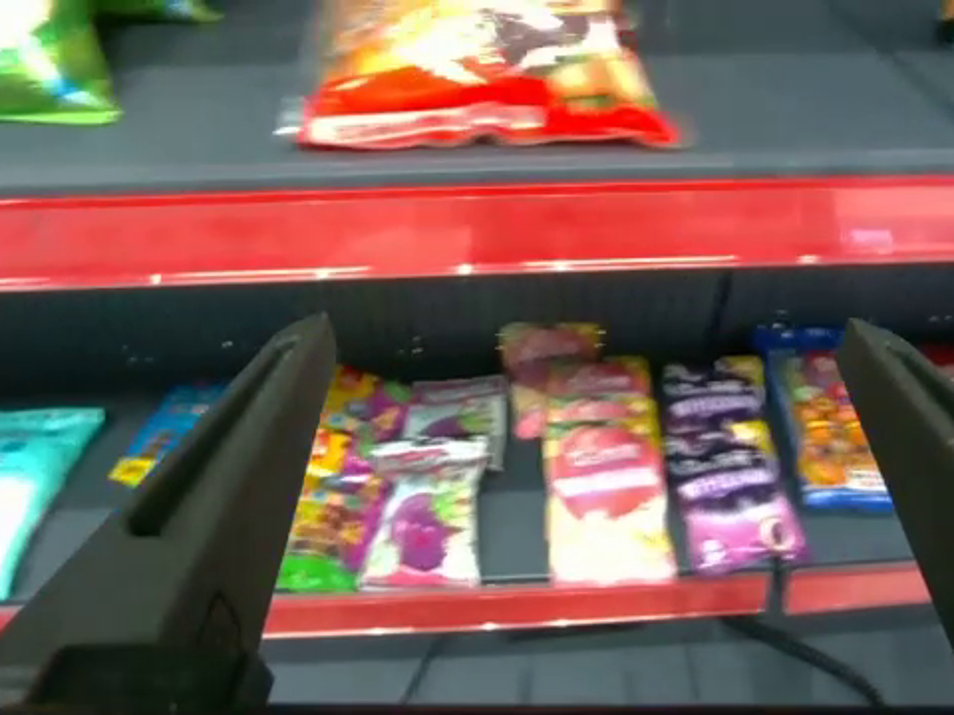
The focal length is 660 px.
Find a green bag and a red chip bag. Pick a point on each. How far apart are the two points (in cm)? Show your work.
Green bag: pixel (6, 62), depth ≈ 31.8 cm
Red chip bag: pixel (452, 70), depth ≈ 29.5 cm
Gap across the image ≈ 22.1 cm
Depth gap = 31.8 - 29.5 = 2.3 cm
Distance = sqrt(gap across the image^2 + depth gap^2) = sqrt(22.1^2 + 2.3^2) = 22.2 cm
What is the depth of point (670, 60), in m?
0.385
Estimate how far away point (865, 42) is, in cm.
41.1
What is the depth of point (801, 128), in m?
0.326
